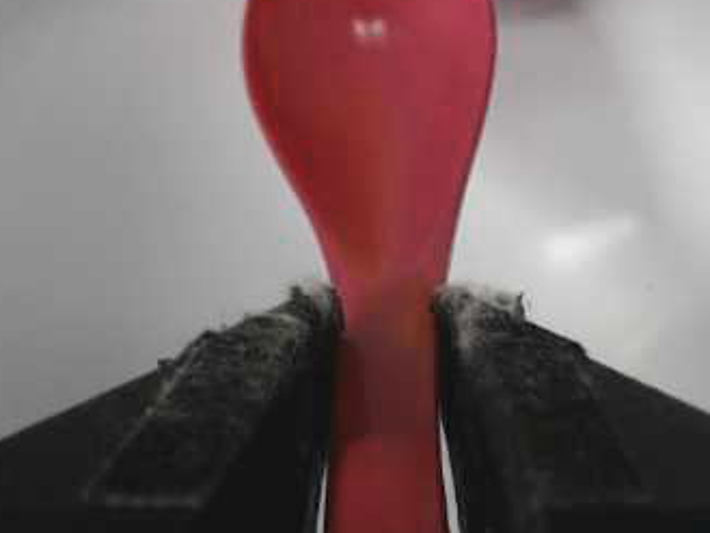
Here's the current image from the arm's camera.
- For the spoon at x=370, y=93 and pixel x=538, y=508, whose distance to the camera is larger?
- the spoon at x=370, y=93
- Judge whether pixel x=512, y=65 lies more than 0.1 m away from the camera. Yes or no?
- yes
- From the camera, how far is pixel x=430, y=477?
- about 0.130 m
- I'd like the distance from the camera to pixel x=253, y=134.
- about 0.225 m
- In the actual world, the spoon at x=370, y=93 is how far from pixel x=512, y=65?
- about 0.047 m
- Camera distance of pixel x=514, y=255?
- about 0.223 m
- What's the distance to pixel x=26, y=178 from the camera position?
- about 0.212 m
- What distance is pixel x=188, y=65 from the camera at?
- about 0.221 m
